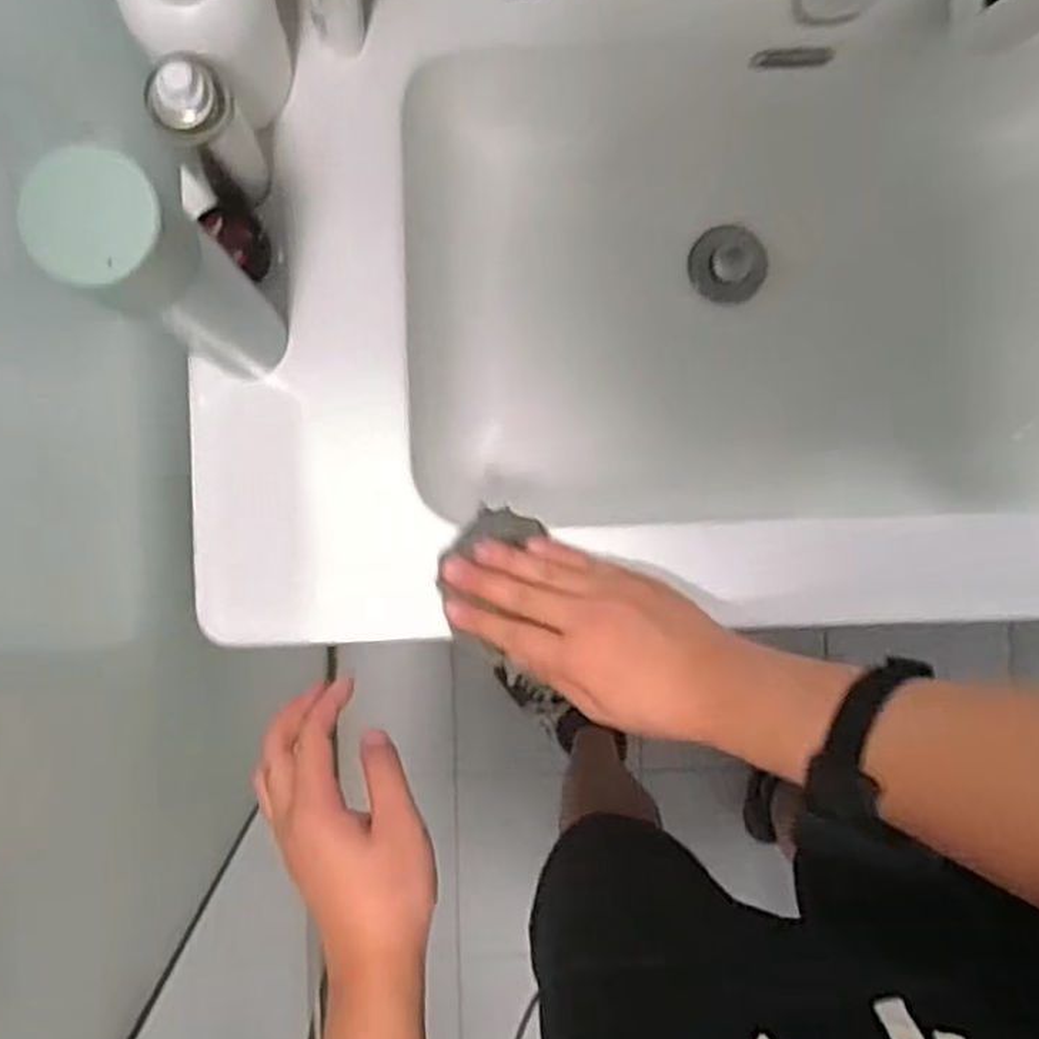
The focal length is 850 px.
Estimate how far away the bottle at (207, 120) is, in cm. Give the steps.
Edges: (157, 61), (267, 195)
True size ~ 9.5 cm
Size in the image = sqrt((267 - 157)**2 + (195 - 61)**2) = 173 px
Distance = focal length * true size / size in the image = 850 * 9.5 / 173 = 46.7 cm
